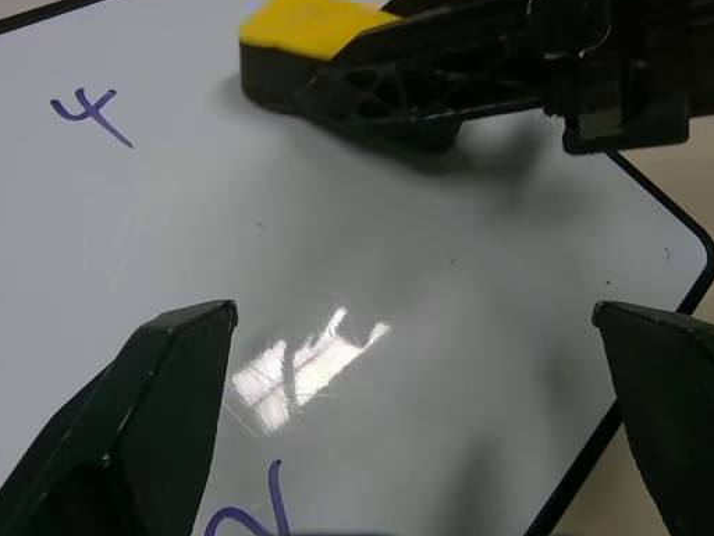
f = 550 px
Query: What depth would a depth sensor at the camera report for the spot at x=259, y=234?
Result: around 15.6 cm
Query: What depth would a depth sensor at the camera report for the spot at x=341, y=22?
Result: around 14.9 cm
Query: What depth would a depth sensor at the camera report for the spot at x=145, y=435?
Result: around 6.6 cm
